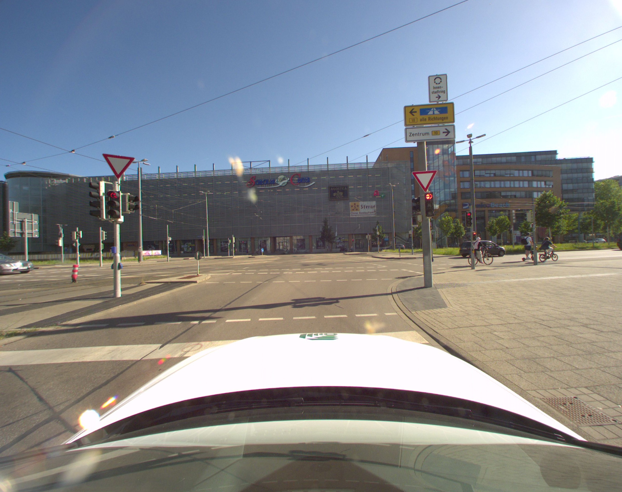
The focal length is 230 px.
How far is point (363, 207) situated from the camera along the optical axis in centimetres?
6205

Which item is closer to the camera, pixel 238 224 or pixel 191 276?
pixel 191 276

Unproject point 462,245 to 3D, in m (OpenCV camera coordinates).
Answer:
(13.68, 0.05, 21.59)

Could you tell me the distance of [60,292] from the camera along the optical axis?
8327 millimetres

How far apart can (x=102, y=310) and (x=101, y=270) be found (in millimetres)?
16413

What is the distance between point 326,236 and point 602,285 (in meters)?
47.1

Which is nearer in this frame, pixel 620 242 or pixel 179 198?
pixel 620 242

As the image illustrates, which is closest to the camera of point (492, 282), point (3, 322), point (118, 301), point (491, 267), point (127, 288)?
point (3, 322)

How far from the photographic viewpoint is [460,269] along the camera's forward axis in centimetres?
1292

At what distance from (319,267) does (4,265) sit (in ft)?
68.0

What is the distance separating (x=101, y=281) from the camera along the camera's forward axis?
35.7ft

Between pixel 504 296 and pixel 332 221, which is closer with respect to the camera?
pixel 504 296

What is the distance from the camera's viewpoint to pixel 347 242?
63.0 metres

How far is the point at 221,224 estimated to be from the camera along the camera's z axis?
6426 centimetres

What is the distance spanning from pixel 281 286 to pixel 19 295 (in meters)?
8.66

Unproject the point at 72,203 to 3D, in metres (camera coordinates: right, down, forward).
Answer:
(-70.56, -11.75, 67.55)

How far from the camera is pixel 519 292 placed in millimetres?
6298

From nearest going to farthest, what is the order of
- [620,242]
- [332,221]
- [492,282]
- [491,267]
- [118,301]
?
[118,301], [492,282], [491,267], [620,242], [332,221]

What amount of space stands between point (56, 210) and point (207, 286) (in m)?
94.1

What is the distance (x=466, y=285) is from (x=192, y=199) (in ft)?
231

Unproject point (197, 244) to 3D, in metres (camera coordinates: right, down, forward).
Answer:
(-33.06, -0.06, 65.08)

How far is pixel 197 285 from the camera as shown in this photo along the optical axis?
9172 mm

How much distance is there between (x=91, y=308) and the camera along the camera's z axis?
5.79 metres
